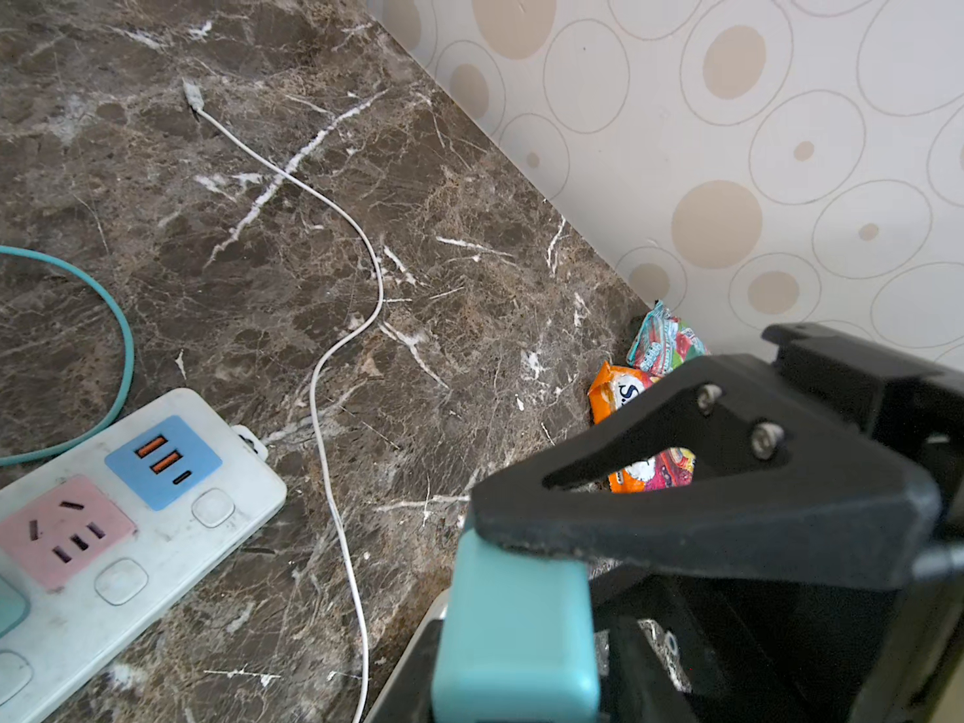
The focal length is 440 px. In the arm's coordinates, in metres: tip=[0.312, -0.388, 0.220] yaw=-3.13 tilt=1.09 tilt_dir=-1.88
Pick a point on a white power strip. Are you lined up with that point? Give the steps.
White power strip: at (98, 576)
Going straight down, the gripper lands at: (527, 647)
Offset right in the image ≈ -0.111 m
Offset up in the image ≈ 0.029 m
Image right, in the arm's axes = (cos(yaw), sin(yaw)) = (cos(-3.13), sin(-3.13)) = (-1.000, -0.012)
Image up, in the arm's axes = (-sin(yaw), cos(yaw)) = (0.012, -1.000)
Move = offset right * image right + offset up * image up = -0.111 * (-1.000, -0.012) + 0.029 * (0.012, -1.000) = (0.111, -0.028) m
New position = tip + move = (0.312, -0.388) + (0.111, -0.028) = (0.423, -0.416) m
Distance to move = sqrt(0.111^2 + (-0.028)^2) = 0.114 m
Lined up (within 0.02 m)? 0.114 >= 0.02, so no
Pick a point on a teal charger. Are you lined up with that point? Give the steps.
Teal charger: at (517, 666)
Going straight down, the gripper lands at: (527, 647)
Offset right in the image ≈ -0.014 m
Offset up in the image ≈ -0.004 m
Image right, in the arm's axes = (cos(yaw), sin(yaw)) = (cos(-3.13), sin(-3.13)) = (-1.000, -0.012)
Image up, in the arm's axes = (-sin(yaw), cos(yaw)) = (0.012, -1.000)
Move = offset right * image right + offset up * image up = -0.014 * (-1.000, -0.012) + (-0.004) * (0.012, -1.000) = (0.014, 0.004) m
New position = tip + move = (0.312, -0.388) + (0.014, 0.004) = (0.326, -0.384) m
Distance to move = sqrt(0.014^2 + 0.004^2) = 0.015 m
Lined up (within 0.02 m)? 0.015 < 0.02, so yes
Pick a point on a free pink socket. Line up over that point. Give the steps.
Free pink socket: at (72, 525)
Going straight down, the gripper lands at: (527, 647)
Offset right in the image ≈ -0.126 m
Offset up in the image ≈ 0.048 m
Image right, in the arm's axes = (cos(yaw), sin(yaw)) = (cos(-3.13), sin(-3.13)) = (-1.000, -0.012)
Image up, in the arm's axes = (-sin(yaw), cos(yaw)) = (0.012, -1.000)
Move = offset right * image right + offset up * image up = -0.126 * (-1.000, -0.012) + 0.048 * (0.012, -1.000) = (0.127, -0.046) m
New position = tip + move = (0.312, -0.388) + (0.127, -0.046) = (0.439, -0.434) m
Distance to move = sqrt(0.127^2 + (-0.046)^2) = 0.135 m
Lined up before the move (within 0.02 m)? 0.135 >= 0.02, so no
